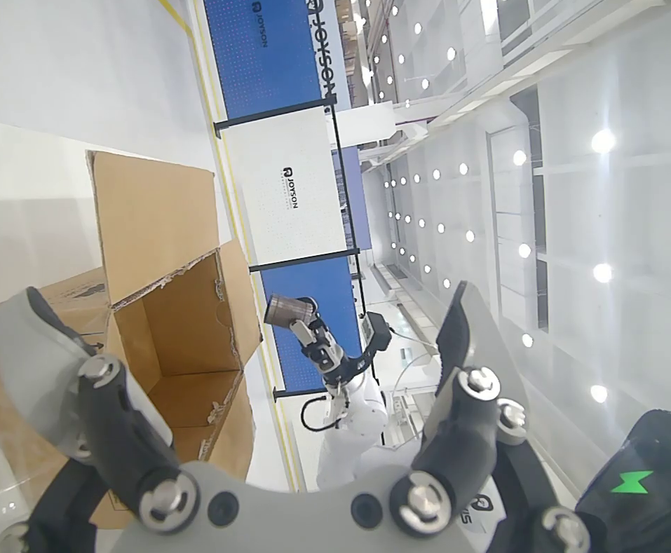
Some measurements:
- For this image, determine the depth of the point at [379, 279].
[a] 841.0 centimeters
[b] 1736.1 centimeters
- a
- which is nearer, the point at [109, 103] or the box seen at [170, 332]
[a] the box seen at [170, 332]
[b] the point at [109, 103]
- a
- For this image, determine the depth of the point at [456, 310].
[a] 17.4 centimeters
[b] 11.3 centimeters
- b
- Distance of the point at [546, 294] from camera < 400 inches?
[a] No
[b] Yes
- b
